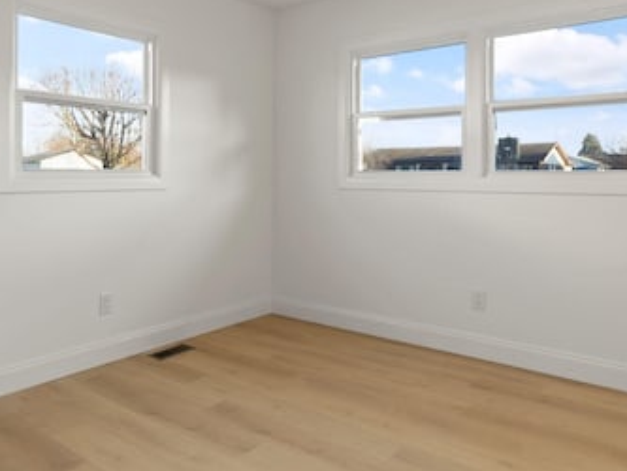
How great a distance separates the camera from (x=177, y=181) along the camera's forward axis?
376 centimetres

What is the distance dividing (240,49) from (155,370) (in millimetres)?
2508

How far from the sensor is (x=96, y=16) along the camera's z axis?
123 inches

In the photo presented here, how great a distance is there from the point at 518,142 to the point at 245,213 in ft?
7.09

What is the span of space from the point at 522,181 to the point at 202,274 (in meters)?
2.36

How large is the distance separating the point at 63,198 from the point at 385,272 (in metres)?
2.26

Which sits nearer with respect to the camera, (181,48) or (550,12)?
(550,12)

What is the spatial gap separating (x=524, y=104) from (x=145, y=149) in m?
2.55

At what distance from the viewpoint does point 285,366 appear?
3390 mm

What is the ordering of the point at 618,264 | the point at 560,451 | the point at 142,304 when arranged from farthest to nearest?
the point at 142,304 > the point at 618,264 > the point at 560,451

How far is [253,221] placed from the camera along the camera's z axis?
4405 millimetres

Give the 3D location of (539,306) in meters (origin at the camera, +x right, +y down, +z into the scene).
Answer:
(1.38, 0.42, 3.32)

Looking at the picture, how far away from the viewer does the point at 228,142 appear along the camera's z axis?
4.11 m

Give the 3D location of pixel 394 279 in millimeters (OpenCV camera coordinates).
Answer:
(590, 307, 3922)

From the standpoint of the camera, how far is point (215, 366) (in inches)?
132

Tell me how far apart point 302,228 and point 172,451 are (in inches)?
91.4

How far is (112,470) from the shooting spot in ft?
7.27

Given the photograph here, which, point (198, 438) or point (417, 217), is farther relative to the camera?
point (417, 217)

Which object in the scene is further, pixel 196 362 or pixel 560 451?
pixel 196 362

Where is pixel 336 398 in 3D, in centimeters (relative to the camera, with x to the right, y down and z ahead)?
(12, 87, 295)

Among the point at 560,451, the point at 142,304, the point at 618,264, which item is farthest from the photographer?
the point at 142,304

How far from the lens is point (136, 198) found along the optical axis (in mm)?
3499

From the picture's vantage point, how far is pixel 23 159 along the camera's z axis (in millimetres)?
2944
